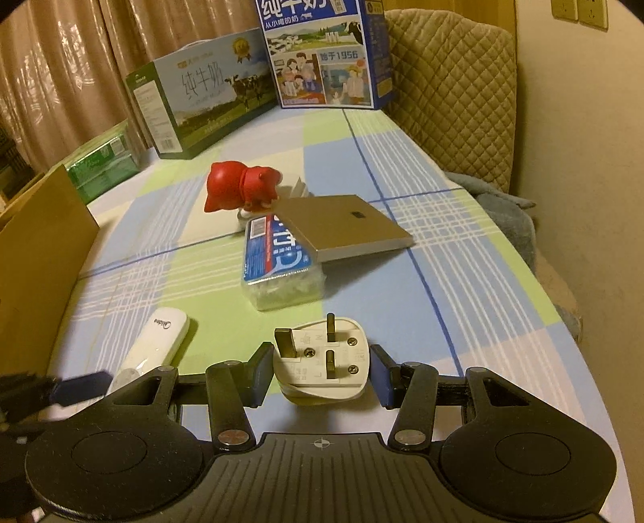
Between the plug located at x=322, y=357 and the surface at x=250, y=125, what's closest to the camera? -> The plug located at x=322, y=357.
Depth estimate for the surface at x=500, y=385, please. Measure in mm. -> Maybe 73 mm.
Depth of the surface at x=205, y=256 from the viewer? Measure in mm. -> It's about 280 mm away.
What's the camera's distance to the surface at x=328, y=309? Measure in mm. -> That's 212 mm.
